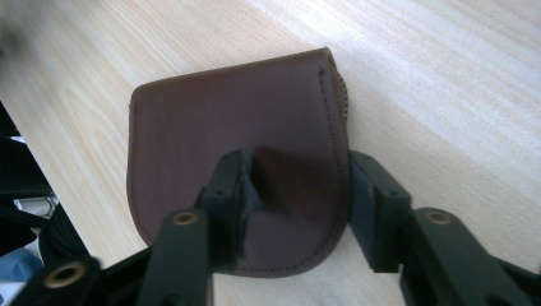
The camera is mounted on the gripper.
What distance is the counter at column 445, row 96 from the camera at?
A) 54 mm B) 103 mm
B)
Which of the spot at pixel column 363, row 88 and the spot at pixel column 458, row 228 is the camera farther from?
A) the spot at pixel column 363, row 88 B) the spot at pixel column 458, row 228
A)
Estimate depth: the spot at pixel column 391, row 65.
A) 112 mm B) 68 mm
A)
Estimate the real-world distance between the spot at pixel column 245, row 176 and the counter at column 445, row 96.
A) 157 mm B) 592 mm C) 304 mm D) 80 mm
D)
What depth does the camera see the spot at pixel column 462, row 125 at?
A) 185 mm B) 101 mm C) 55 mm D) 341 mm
B)
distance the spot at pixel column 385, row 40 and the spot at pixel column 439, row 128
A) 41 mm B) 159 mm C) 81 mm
A)
